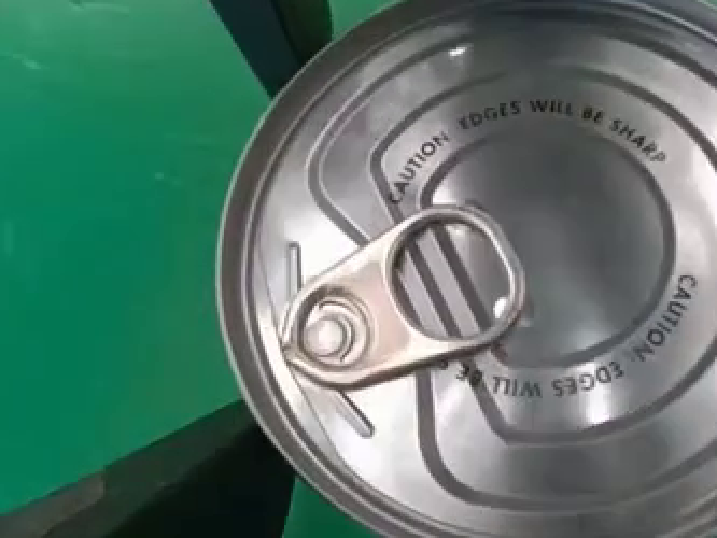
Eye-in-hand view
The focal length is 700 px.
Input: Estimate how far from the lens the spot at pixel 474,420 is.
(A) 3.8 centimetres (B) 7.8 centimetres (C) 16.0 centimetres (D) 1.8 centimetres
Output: B
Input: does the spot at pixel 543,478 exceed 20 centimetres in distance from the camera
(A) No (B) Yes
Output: A
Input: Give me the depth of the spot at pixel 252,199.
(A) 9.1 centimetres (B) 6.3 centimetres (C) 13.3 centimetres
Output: A
